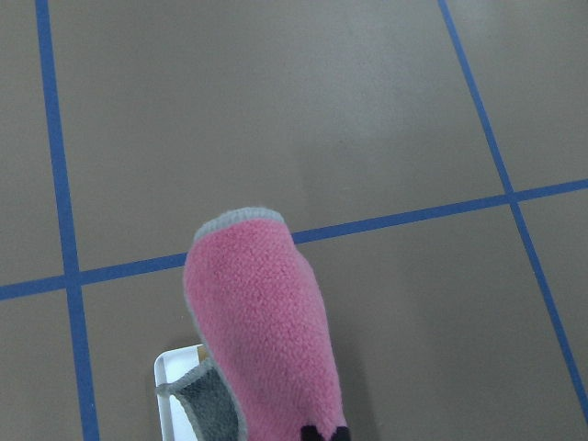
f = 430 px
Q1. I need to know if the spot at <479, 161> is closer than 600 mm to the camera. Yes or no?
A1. Yes.

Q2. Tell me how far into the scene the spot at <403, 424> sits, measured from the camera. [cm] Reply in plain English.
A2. The distance between the lens and the spot at <403, 424> is 34.0 cm.

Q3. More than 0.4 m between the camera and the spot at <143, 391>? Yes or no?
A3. No.

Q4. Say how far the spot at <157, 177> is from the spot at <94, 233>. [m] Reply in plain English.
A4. Measured in 3D, the distance from the spot at <157, 177> to the spot at <94, 233> is 0.065 m.

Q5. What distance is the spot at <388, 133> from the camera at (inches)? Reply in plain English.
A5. The depth of the spot at <388, 133> is 16.1 in.

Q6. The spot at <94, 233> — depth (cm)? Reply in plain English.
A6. The spot at <94, 233> lies at roughly 32.4 cm from the camera.

